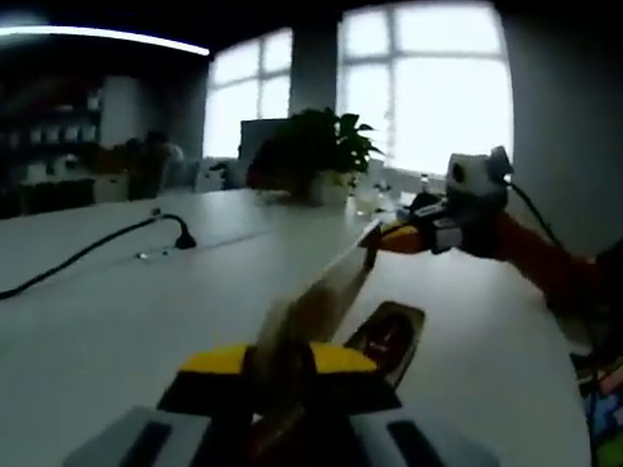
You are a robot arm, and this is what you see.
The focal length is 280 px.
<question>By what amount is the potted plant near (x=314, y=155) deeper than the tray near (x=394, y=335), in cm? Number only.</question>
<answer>75.2</answer>
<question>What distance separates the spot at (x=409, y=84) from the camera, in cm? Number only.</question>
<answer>220.3</answer>
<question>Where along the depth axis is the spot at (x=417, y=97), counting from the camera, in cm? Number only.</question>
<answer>219.7</answer>
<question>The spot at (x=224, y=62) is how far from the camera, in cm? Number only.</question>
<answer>342.3</answer>
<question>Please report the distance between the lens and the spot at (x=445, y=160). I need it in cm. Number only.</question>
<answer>220.3</answer>
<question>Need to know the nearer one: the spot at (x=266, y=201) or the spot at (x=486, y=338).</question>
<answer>spot at (x=486, y=338)</answer>
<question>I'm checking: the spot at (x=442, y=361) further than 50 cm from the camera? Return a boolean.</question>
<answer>False</answer>
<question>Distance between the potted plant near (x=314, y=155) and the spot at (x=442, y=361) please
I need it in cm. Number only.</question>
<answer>86.4</answer>
